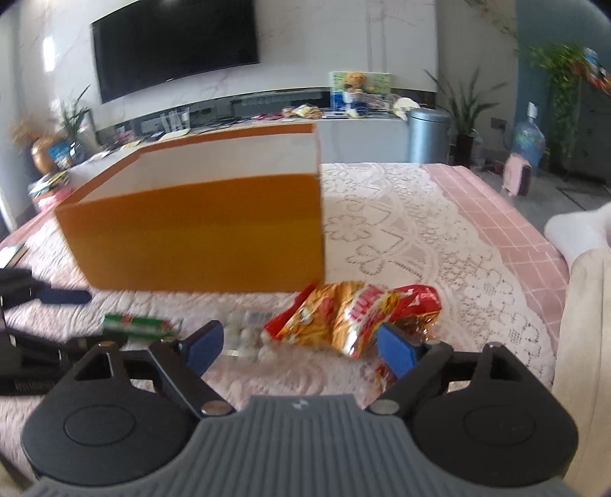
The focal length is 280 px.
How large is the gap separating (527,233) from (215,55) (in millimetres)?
1802

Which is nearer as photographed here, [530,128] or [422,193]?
[422,193]

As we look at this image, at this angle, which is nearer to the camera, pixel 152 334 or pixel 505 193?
pixel 152 334

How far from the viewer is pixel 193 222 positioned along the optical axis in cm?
22.5

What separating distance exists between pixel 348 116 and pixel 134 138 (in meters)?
1.524

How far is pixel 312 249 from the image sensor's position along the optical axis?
24.0 centimetres

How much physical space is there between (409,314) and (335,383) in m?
0.080

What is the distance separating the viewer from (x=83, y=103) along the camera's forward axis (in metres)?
1.466

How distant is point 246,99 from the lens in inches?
65.60

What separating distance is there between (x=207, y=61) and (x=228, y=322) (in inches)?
70.06

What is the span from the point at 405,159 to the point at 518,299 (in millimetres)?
1606

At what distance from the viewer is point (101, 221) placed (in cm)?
22.5

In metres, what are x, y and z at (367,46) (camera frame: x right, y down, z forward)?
(0.410, -1.335, 1.418)

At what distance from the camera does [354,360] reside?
207 millimetres

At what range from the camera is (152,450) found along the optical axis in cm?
4.5

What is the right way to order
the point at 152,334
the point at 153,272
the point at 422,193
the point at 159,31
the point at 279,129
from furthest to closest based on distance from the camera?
the point at 159,31 → the point at 422,193 → the point at 279,129 → the point at 153,272 → the point at 152,334

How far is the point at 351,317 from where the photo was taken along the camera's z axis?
7.06 inches

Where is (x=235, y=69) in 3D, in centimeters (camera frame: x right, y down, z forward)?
(-42.4, -119.5, 149.8)

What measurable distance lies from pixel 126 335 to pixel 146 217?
0.334 ft

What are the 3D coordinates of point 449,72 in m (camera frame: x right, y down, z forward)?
(1.019, -1.283, 1.485)

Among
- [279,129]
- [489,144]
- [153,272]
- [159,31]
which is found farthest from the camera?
[489,144]

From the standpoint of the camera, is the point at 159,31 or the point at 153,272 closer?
the point at 153,272

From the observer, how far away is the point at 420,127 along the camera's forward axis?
4.476 feet
